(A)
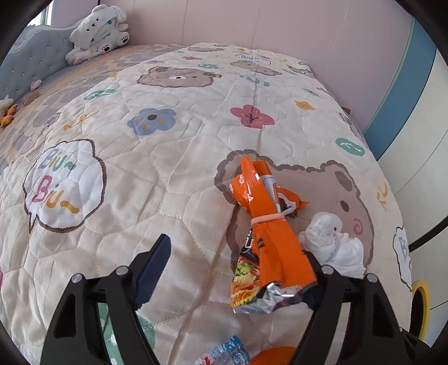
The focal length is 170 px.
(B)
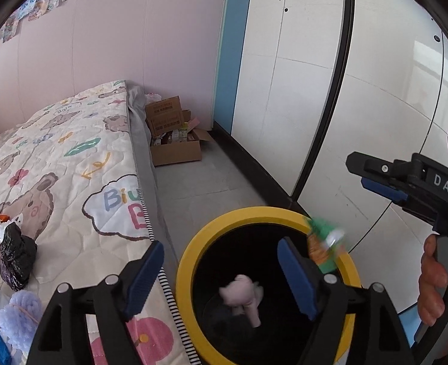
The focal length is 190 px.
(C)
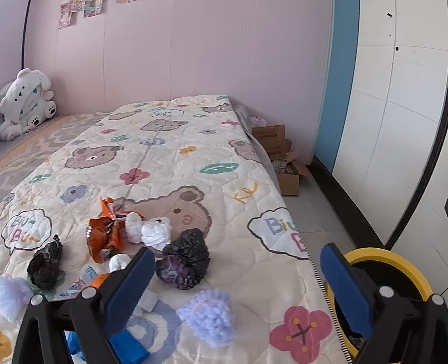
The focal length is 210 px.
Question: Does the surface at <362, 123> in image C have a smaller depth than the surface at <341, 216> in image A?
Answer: no

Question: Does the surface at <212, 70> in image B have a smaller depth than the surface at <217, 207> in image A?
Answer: no

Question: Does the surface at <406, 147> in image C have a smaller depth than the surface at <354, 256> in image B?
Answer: no

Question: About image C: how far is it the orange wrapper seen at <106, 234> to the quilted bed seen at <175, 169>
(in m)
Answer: 0.305 metres

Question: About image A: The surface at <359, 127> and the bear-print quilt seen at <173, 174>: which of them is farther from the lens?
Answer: the surface at <359, 127>

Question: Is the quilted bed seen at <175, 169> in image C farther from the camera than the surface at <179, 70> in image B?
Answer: no

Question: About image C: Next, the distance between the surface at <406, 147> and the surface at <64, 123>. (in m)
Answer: 2.155 metres

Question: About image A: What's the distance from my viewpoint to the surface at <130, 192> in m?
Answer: 0.159 metres

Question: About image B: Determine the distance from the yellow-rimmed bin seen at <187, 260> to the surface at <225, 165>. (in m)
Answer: 1.225 metres

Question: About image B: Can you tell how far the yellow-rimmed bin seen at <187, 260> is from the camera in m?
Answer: 0.210 metres

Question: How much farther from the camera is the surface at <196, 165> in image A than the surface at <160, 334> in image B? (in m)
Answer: 0.074 metres

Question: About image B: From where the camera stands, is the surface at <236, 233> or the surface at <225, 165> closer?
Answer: the surface at <236, 233>

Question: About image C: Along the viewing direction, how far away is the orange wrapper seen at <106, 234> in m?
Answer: 0.300 metres

